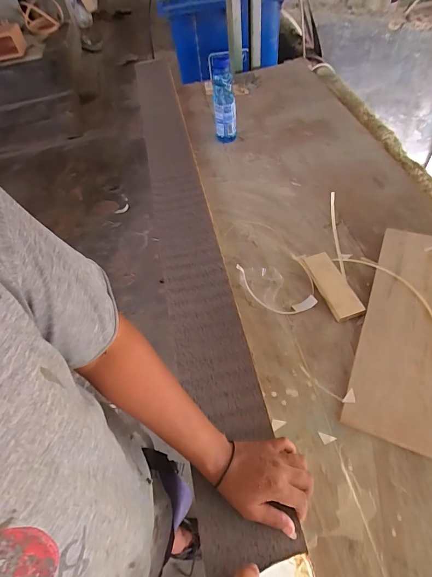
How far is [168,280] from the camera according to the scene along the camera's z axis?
66.4 centimetres

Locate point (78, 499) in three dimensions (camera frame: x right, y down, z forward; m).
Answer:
(-0.098, 0.151, 0.232)

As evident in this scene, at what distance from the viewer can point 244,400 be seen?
509mm

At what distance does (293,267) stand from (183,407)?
393 millimetres

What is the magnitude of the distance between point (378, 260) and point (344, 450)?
37.7cm

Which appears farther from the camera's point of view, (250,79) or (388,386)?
(250,79)

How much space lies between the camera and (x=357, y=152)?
0.874 m

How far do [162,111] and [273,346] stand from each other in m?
1.062

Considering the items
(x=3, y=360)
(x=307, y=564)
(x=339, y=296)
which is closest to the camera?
(x=3, y=360)

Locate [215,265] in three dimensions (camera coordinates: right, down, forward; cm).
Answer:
(-0.1, -4.8, 68.3)

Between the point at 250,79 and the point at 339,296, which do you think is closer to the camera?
the point at 339,296

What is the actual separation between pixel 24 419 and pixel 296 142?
973 millimetres

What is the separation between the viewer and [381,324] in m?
0.552

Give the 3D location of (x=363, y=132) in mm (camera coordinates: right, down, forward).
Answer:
(426, -449, 937)

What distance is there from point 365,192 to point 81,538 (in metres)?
0.837

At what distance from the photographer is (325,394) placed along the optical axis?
522mm

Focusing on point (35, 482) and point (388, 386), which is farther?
point (388, 386)

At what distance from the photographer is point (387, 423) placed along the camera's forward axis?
478 mm

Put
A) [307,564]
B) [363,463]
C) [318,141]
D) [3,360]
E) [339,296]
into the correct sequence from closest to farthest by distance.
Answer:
[3,360], [307,564], [363,463], [339,296], [318,141]

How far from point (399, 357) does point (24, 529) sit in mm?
521

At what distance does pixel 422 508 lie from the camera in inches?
16.67

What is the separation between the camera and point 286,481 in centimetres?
40.9

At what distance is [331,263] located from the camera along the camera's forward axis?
655 mm
